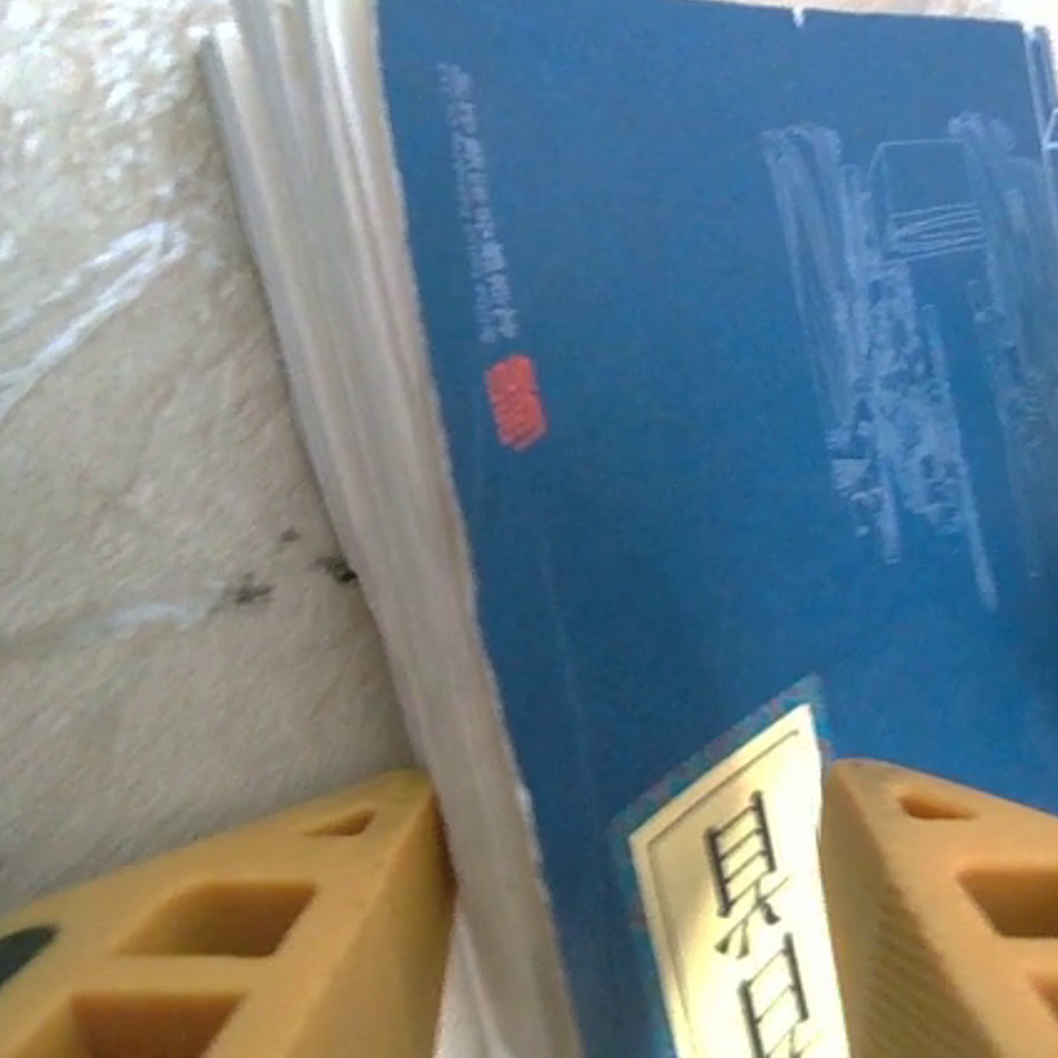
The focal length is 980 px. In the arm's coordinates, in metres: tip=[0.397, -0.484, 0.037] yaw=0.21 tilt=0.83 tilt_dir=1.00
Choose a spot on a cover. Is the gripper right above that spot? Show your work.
Cover: pixel (782, 360)
Spot straight below the gripper: (629, 807)
Gap right in the image ≈ 0.021 m
Gap up in the image ≈ 0.047 m
Image right, in the arm's axes = (cos(yaw), sin(yaw)) = (cos(0.21), sin(0.21)) = (0.978, 0.208)
Image up, in the arm's axes = (-sin(yaw), cos(yaw)) = (-0.208, 0.978)
Move = gap right × image right + gap up × image up = 0.021 × (0.978, 0.208) + 0.047 × (-0.208, 0.978) = (0.011, 0.050) m
Goal = tip + move = (0.397, -0.484) + (0.011, 0.050) = (0.408, -0.434) m
Distance to move = √(0.011² + 0.050²) = 0.051 m
Lined up (within 0.02 m)? 0.051 ≥ 0.02, so no
